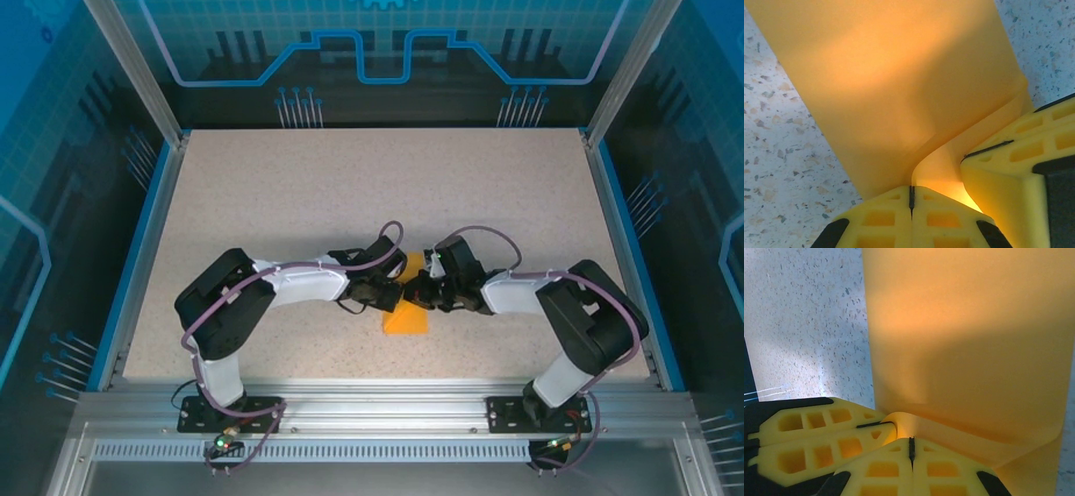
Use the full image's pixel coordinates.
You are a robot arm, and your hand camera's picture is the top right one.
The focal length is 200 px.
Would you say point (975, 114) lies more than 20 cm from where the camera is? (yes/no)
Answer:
No.
